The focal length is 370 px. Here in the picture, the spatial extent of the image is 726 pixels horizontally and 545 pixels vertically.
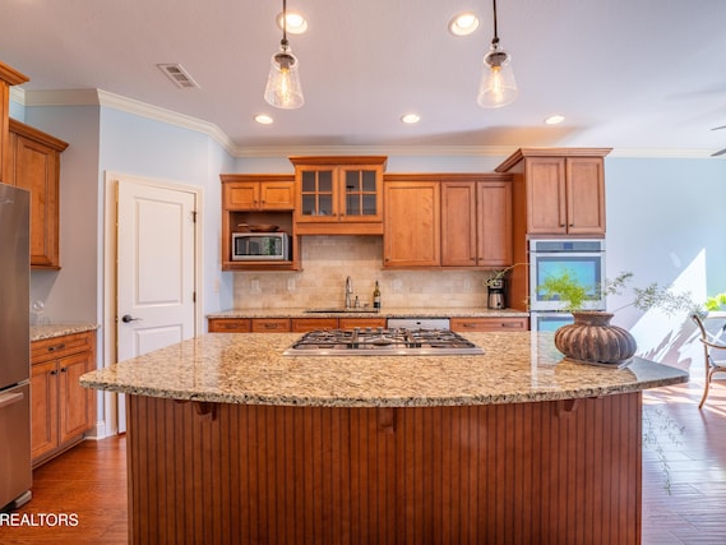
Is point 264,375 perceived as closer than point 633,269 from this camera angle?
Yes

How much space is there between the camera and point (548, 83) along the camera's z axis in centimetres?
276

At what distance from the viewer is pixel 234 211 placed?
12.8 ft

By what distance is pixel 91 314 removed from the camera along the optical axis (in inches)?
114

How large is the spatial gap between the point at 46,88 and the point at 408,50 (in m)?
2.74

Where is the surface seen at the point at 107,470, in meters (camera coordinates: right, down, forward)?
(-1.65, 1.28, 2.43)

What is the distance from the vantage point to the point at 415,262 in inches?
148

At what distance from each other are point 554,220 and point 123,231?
3735 millimetres

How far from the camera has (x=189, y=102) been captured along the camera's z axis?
309 centimetres

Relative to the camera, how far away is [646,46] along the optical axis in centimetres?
230

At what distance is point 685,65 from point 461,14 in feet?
5.77

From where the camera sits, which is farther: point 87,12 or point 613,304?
point 613,304

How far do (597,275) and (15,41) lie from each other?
4.67m

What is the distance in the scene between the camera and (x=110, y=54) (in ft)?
8.03

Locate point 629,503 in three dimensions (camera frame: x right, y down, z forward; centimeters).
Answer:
(97, 84, 133)

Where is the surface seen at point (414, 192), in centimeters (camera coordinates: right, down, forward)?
(53, -82, 377)

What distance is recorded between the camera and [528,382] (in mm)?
1119

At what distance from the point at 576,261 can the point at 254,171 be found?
3443 mm

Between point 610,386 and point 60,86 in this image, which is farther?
point 60,86

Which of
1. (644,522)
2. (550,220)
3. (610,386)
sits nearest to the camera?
(610,386)

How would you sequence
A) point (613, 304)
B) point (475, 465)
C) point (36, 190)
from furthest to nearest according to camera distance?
point (613, 304) → point (36, 190) → point (475, 465)

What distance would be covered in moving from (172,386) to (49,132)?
9.90 feet

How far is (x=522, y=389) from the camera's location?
3.44ft
